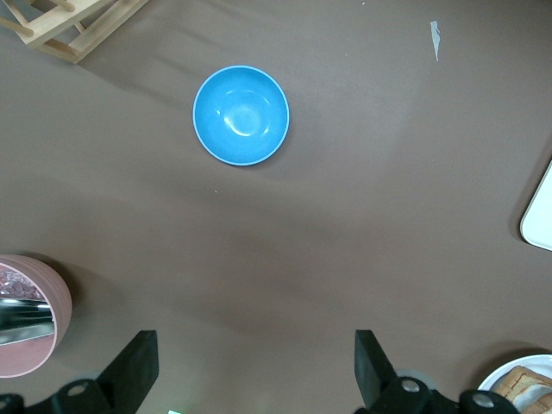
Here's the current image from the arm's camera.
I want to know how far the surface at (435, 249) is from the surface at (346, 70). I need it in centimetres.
31.9 centimeters or so.
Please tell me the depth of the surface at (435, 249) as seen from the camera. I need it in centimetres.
Somewhere near 54.7 centimeters.
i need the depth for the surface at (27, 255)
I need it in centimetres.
It's about 57.3 centimeters away.
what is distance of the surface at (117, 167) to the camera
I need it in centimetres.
Close to 53.5 centimeters.
